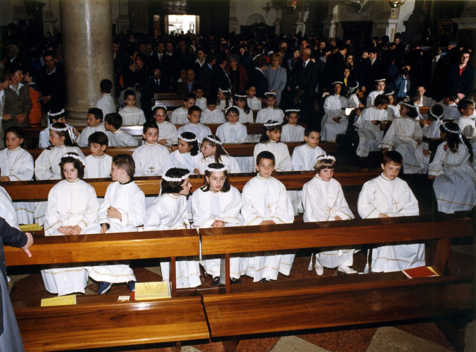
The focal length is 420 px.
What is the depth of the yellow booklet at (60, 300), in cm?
300.4
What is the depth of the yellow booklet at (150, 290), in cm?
311.3
